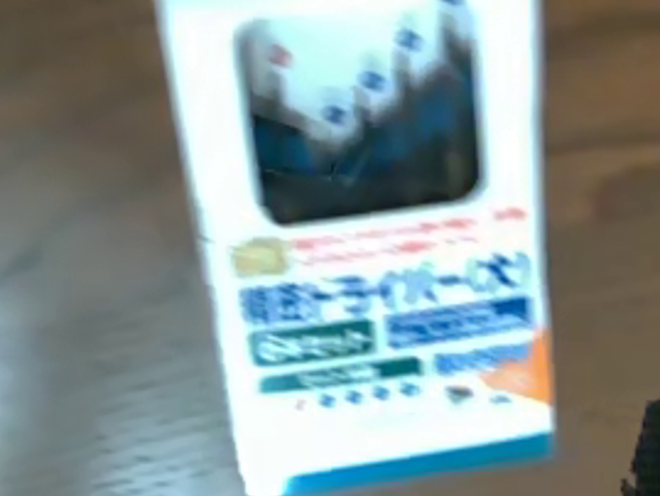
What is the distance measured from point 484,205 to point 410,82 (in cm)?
3.2

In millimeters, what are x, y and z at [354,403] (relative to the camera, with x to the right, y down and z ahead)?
(5, 36, 190)

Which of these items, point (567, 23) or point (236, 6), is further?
point (567, 23)

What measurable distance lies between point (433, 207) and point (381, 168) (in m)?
0.01

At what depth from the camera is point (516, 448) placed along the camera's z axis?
7.94 inches

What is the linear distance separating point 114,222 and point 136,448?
0.06 metres

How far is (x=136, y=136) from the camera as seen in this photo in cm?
18.2

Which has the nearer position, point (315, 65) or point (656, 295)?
point (315, 65)

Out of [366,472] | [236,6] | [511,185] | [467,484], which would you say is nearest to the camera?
[236,6]

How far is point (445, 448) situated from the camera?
0.650ft

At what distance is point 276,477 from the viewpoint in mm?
196

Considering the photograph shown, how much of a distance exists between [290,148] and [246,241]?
0.077 ft

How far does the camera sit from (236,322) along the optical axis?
0.18 m

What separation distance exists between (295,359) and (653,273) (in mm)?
97

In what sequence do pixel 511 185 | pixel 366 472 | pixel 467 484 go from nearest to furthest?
pixel 511 185
pixel 366 472
pixel 467 484

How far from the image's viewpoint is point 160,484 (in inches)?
8.56

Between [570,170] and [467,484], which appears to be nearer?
[570,170]

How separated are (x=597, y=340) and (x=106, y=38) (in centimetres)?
14.6

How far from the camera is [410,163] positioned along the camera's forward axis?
0.18 m

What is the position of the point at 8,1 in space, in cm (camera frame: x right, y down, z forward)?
(-7.2, -5.5, 16.7)

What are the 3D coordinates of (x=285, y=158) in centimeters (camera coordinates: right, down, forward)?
(-1.0, -2.0, 17.7)

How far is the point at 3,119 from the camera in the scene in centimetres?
17.6

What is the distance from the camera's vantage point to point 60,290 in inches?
7.62
